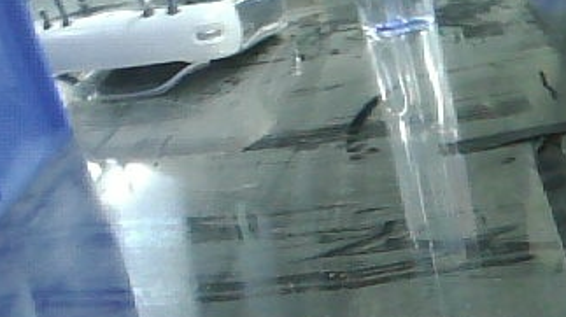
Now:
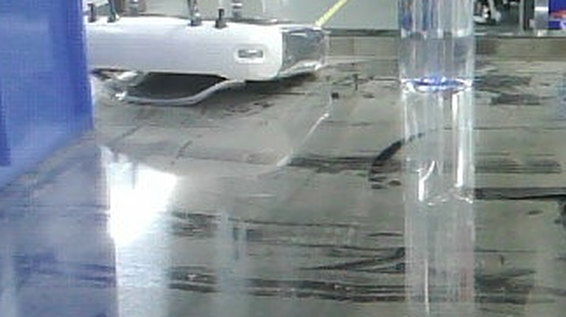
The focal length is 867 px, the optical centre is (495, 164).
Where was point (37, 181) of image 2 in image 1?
[32, 206]
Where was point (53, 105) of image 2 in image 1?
[28, 119]
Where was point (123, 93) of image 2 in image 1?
[94, 94]
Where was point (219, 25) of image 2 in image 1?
[172, 11]
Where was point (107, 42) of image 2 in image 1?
[67, 45]
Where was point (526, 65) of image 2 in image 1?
out of view
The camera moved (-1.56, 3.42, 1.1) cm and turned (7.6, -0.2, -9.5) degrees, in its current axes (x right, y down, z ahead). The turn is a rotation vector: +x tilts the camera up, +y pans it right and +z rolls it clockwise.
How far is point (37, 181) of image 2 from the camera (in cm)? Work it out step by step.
Same point in image 1: (32, 206)
Lens distortion: small
Without the rotation = (32, 206) rotated by (-7.6, 0.2, 9.5) degrees = (21, 244)
Disparity in y = 244 - 181 = 63 px
Pixels from centre = 244 - 164 = 80 px
Depth = (focal length × move down - pixels from centre × move ahead) / disparity = (867 × 3.42 - 80 × 1.1) / 63 = (2965.14 - 88) / 63 = 2877.14 / 63 = 45.7 cm
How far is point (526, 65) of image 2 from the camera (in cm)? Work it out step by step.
Same point in image 1: out of view, so can't triangulate
Depth ≈ 76.9 cm
